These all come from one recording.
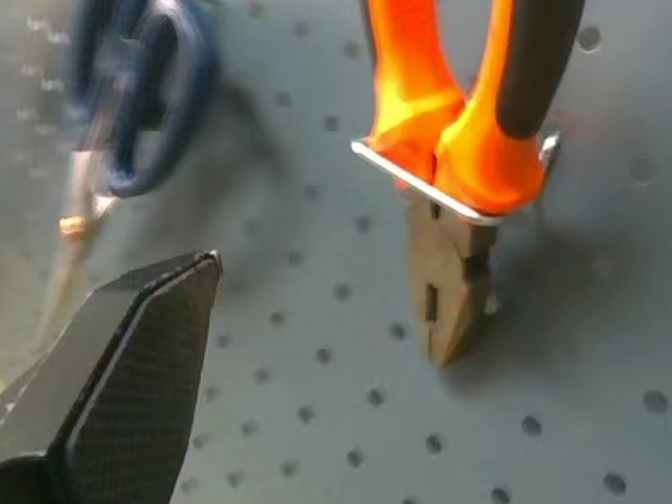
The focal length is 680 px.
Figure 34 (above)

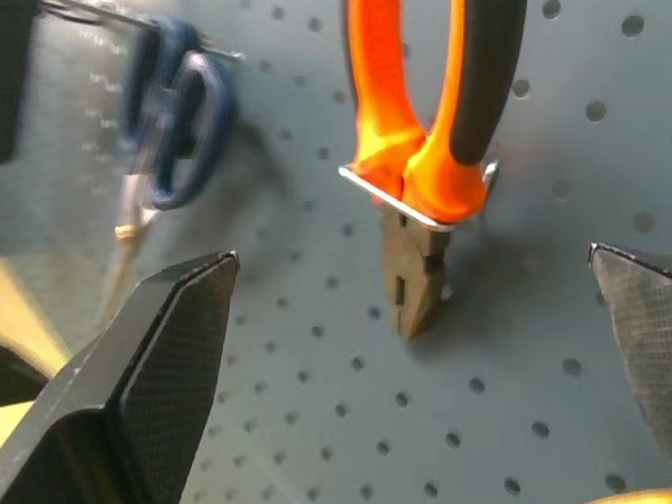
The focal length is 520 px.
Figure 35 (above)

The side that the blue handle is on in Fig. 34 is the left.
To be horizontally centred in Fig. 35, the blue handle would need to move right.
